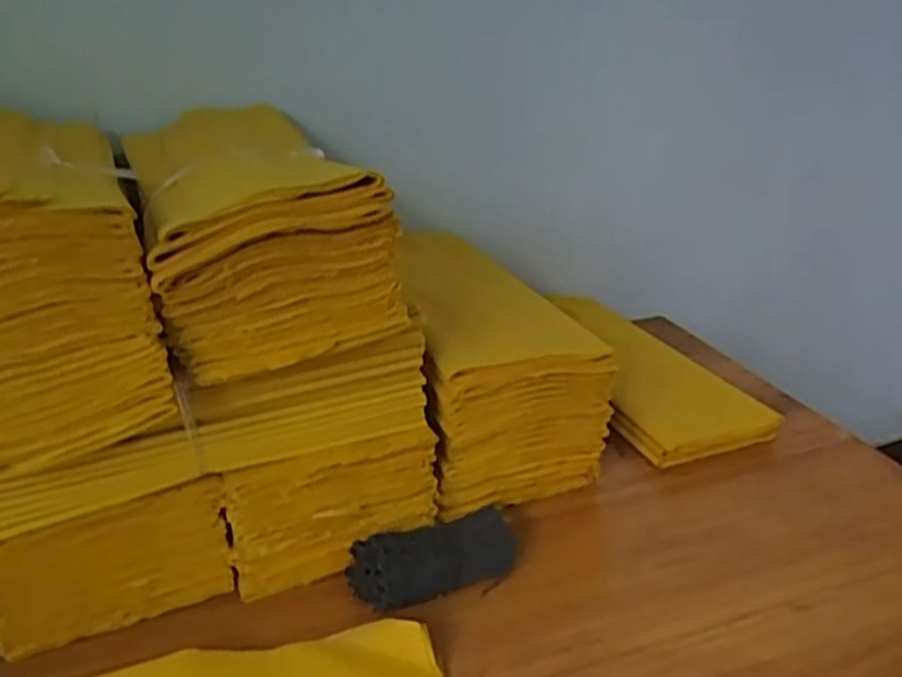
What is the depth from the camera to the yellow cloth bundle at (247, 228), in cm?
55.9
